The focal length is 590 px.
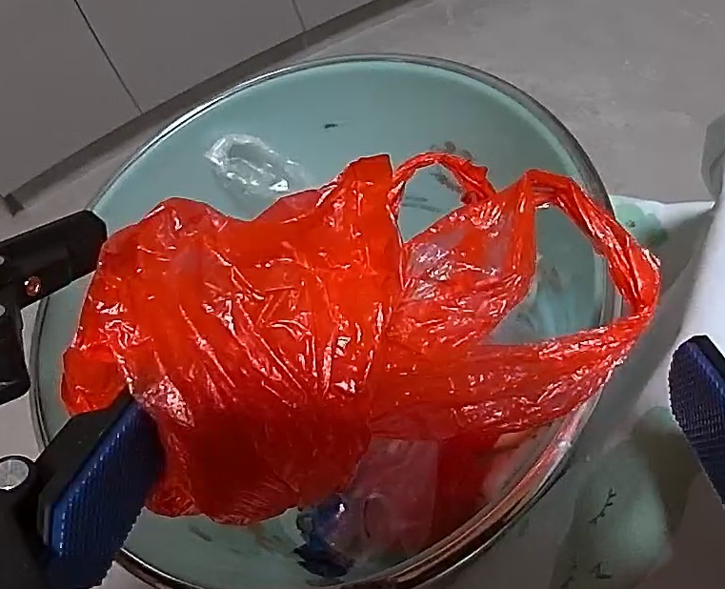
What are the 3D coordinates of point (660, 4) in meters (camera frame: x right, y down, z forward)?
(0.666, -0.631, 1.073)

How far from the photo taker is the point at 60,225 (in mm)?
151

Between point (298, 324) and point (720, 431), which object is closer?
point (720, 431)

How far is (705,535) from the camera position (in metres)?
0.106

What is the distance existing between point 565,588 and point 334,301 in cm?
9.2

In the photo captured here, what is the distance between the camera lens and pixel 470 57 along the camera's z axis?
44.05 inches

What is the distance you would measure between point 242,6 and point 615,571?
1173mm

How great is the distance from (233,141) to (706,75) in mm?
1055

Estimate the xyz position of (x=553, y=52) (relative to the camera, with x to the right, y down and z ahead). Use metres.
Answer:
(0.386, -0.482, 1.072)

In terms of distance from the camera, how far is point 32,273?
0.136 m

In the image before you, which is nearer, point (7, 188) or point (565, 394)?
point (565, 394)

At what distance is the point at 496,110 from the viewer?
0.704ft

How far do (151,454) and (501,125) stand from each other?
176mm

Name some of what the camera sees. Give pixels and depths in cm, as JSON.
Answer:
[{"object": "teal basin", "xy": [338, 68], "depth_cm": 24.8}, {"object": "crumpled red plastic bag", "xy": [281, 320], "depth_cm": 10.6}]

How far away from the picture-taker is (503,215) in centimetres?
11.7

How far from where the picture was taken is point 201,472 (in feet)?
0.349

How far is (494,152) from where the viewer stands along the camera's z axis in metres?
0.233

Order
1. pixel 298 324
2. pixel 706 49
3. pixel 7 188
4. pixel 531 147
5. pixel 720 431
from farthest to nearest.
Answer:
pixel 7 188 → pixel 706 49 → pixel 531 147 → pixel 298 324 → pixel 720 431
